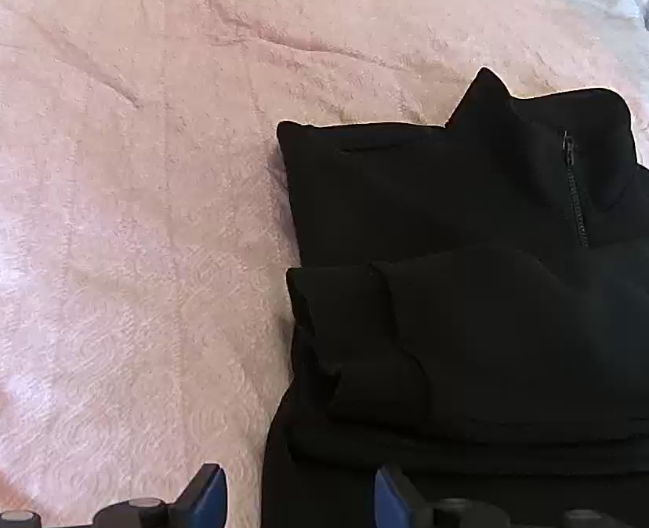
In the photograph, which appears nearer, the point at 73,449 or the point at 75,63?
the point at 73,449

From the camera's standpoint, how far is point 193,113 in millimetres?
408

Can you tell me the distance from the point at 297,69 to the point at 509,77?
0.244 m

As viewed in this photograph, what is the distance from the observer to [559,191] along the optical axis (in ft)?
1.380

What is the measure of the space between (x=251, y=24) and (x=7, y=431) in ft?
1.350

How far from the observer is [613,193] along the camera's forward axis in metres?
0.445

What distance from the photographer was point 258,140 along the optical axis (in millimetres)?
403

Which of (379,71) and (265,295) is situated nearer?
(265,295)

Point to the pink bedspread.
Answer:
(63, 189)

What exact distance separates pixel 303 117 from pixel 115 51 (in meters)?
0.168

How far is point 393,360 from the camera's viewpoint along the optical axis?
0.279 m

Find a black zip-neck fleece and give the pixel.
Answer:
[533,306]

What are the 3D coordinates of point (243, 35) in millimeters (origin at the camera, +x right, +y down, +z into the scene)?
(-70, -205, 491)

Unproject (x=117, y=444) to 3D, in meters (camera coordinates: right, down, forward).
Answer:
(-0.095, 0.081, 0.248)

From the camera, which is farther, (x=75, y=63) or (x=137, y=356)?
(x=75, y=63)

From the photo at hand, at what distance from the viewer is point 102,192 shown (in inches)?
13.53

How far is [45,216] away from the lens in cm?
32.3

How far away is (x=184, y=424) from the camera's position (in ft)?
0.861

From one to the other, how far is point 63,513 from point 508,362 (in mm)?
226
